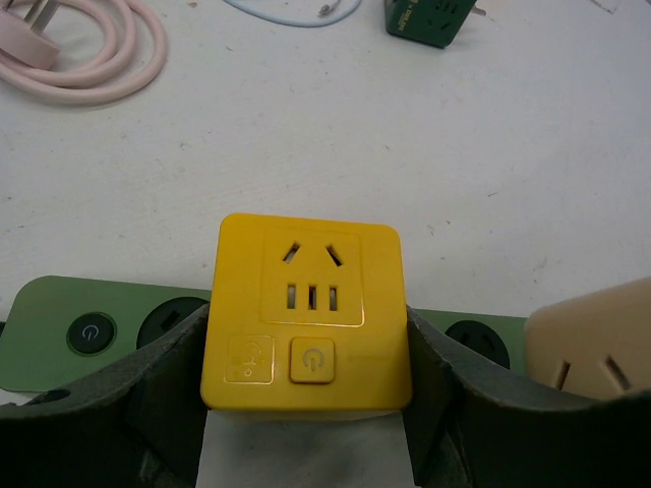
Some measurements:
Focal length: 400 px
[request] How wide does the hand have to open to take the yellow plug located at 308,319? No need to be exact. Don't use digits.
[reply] Fifty-seven millimetres.
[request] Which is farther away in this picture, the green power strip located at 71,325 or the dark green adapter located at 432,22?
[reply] The dark green adapter.
